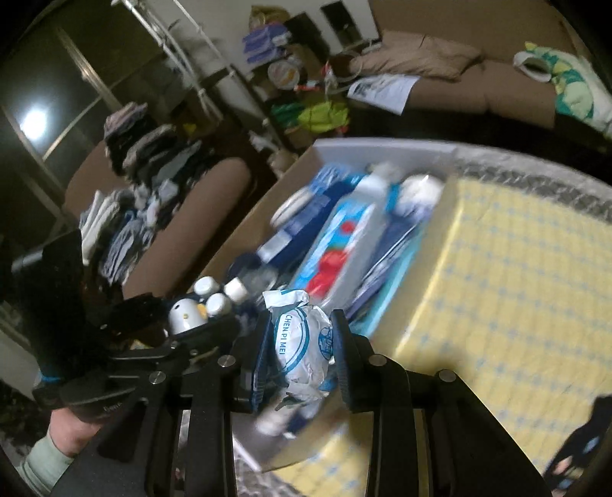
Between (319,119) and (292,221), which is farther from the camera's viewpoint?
(319,119)

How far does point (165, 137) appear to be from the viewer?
785 millimetres

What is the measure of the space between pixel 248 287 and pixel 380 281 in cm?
15.9

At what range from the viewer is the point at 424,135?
77.5cm

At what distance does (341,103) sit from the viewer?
3.295ft

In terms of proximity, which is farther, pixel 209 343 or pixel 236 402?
pixel 209 343

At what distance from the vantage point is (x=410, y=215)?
0.25m

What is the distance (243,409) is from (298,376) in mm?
39

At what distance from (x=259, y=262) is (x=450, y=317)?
0.25m

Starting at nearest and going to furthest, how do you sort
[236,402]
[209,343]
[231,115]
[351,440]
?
[236,402]
[209,343]
[351,440]
[231,115]

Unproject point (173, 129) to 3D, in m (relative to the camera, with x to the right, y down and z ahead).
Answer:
(-0.549, -0.541, 0.806)

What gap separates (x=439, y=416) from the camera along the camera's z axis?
0.05 metres

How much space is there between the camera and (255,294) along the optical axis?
0.29 metres

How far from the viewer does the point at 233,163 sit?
0.83 meters

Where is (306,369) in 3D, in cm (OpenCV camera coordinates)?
(0.3, 5.6, 10.4)

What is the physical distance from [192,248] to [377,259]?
684 mm

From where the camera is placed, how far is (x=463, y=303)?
0.744ft

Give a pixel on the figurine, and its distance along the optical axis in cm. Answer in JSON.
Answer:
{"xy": [194, 309], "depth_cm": 16.7}
